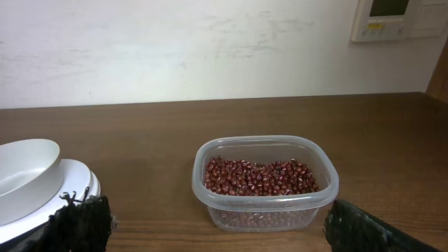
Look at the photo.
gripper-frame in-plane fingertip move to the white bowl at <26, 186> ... left 0.214 meters, down 0.092 meters
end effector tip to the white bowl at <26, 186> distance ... 0.263 meters
